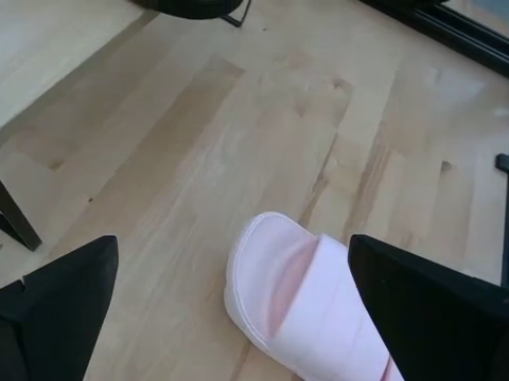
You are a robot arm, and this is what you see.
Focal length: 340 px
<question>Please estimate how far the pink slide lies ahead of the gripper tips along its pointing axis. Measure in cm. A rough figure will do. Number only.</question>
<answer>10</answer>
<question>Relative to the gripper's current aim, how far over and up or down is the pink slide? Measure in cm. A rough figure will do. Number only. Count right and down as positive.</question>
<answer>[+5, +10]</answer>
